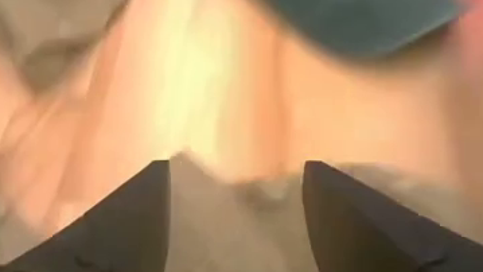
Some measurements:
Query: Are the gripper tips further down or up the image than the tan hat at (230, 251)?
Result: up
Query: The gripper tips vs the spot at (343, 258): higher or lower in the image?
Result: higher
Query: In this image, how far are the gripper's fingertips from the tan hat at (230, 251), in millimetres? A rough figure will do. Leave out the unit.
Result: 137
